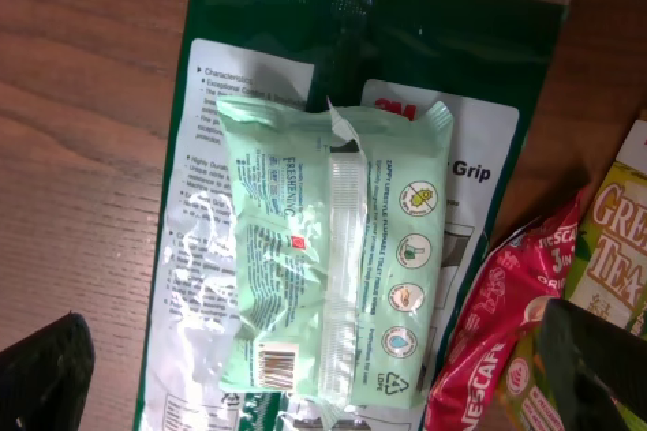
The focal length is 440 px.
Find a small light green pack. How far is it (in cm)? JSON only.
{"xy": [339, 171], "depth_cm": 14.6}
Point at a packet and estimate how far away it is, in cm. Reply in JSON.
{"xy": [523, 272], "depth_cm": 17.1}
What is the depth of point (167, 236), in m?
0.192
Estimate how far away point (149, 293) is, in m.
0.209
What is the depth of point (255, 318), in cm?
16.5
